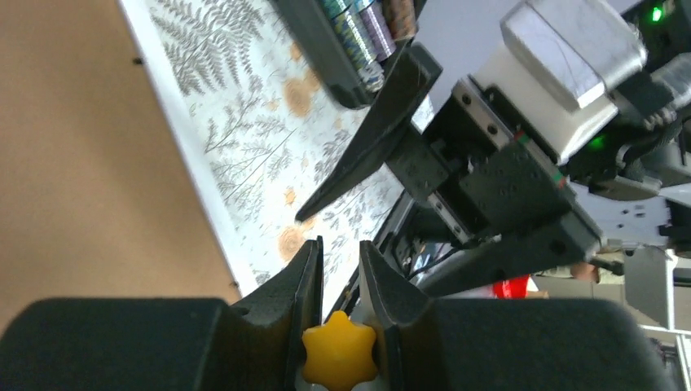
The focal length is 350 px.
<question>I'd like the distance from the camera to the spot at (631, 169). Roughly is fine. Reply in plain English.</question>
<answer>From where the picture was taken, the spot at (631, 169) is about 23 cm away.</answer>
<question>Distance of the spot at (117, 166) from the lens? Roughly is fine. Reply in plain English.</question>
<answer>The depth at the spot at (117, 166) is 24 cm.</answer>
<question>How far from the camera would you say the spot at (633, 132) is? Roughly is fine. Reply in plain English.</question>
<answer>The distance from the camera to the spot at (633, 132) is 22 cm.</answer>
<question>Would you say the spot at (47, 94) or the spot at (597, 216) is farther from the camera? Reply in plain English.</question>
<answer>Of the spot at (47, 94) and the spot at (597, 216), the camera is farther from the spot at (597, 216).</answer>
